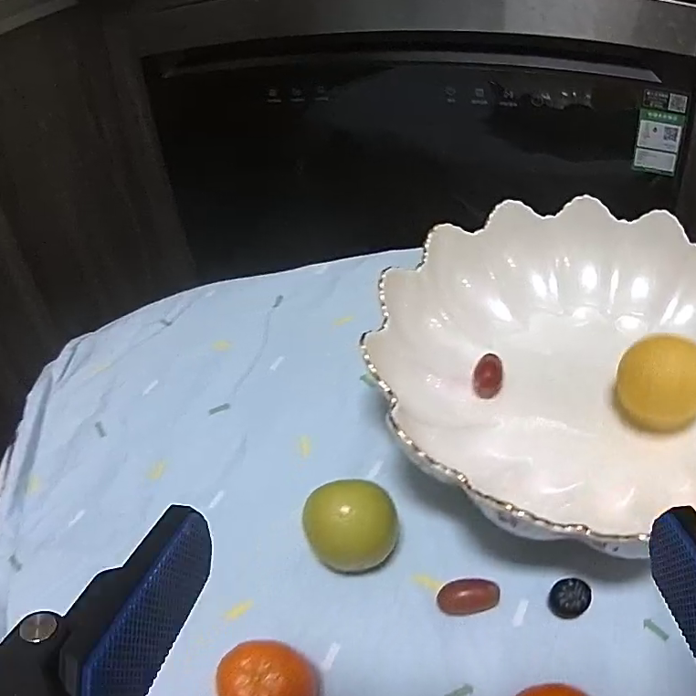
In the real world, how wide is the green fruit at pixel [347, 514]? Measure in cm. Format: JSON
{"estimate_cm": 4.6}
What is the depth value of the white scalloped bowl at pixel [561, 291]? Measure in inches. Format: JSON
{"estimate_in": 16.1}
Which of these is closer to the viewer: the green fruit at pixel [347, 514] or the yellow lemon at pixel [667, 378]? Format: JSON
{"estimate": "green fruit"}
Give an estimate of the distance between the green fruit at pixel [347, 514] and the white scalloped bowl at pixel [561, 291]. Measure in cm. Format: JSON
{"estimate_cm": 23.8}
